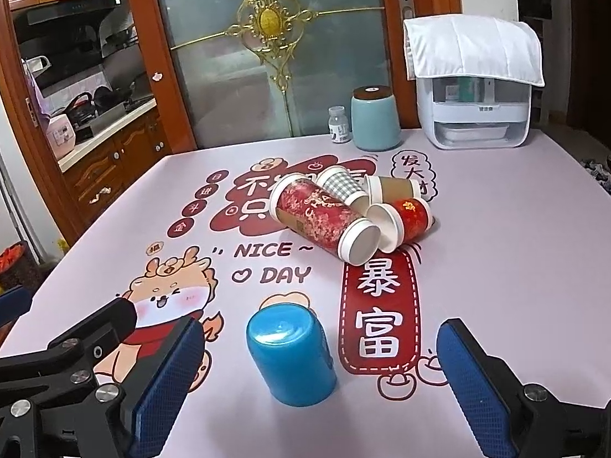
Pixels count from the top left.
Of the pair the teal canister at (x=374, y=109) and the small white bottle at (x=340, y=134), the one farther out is the small white bottle.
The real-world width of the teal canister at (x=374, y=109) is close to 108 mm.
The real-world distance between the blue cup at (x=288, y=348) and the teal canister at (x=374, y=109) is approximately 590 mm.
